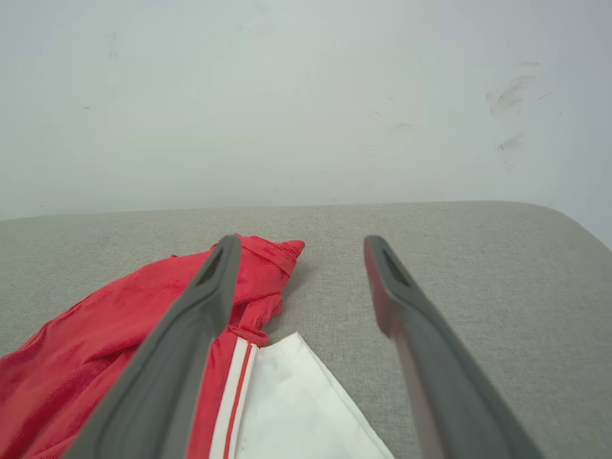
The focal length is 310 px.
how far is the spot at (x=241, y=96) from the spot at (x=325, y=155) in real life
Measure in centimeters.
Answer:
20.4 centimeters
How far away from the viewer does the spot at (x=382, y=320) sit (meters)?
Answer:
0.088 meters
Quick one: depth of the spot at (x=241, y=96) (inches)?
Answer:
23.6 inches
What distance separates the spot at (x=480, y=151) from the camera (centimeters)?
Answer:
61.6 centimeters
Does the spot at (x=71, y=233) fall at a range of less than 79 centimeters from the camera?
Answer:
yes
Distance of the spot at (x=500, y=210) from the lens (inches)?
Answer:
18.0 inches
